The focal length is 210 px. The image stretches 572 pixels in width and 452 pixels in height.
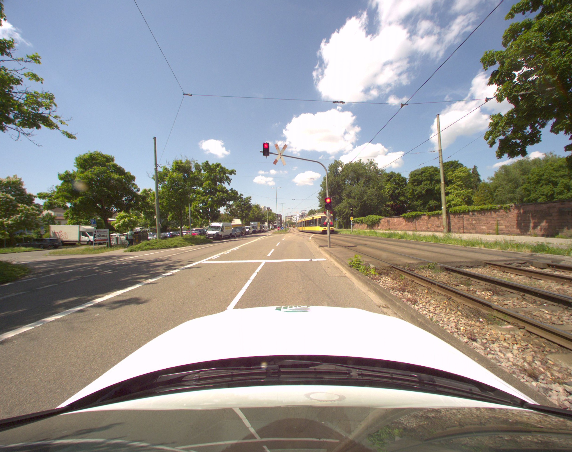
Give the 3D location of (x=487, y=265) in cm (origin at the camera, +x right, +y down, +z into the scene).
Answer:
(637, 131, 689)

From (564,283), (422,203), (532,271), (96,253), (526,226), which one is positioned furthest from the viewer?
(422,203)

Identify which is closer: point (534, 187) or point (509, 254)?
point (509, 254)

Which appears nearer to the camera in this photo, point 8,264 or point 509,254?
point 509,254

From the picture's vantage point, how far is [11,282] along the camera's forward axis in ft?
25.4

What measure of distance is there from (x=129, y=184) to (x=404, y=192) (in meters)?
83.0

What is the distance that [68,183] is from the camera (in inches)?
784

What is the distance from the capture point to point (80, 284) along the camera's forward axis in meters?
6.33

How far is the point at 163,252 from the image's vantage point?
50.7 ft

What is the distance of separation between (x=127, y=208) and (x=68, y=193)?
5.30 metres

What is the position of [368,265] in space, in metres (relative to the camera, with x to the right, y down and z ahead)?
(2.62, 1.35, 7.12)

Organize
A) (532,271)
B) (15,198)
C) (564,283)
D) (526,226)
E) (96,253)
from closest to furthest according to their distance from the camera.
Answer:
1. (564,283)
2. (532,271)
3. (526,226)
4. (96,253)
5. (15,198)

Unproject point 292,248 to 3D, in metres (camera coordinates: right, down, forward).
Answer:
(0.16, 1.54, 13.95)

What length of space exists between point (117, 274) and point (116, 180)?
698 inches

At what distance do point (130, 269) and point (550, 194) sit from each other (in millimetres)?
74783

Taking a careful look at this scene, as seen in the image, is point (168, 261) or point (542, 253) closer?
point (542, 253)

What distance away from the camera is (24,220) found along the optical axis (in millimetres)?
26518

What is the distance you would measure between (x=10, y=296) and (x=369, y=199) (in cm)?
5071

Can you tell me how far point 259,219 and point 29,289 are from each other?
2669 inches

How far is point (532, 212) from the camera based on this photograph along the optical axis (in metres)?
12.9

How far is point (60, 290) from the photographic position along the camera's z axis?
5687mm

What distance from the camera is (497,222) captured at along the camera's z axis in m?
15.1

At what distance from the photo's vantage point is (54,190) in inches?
764
